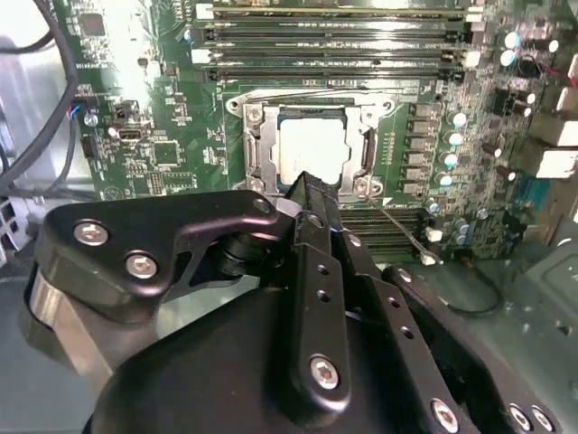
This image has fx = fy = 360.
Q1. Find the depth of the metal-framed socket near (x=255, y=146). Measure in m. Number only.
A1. 0.226

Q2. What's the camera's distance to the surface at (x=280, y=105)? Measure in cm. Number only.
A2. 21.6

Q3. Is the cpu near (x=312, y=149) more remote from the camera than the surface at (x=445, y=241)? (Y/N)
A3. N

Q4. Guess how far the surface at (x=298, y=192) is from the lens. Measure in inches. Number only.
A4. 6.2

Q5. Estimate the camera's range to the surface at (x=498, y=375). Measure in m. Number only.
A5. 0.090

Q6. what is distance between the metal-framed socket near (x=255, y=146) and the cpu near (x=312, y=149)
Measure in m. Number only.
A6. 0.036

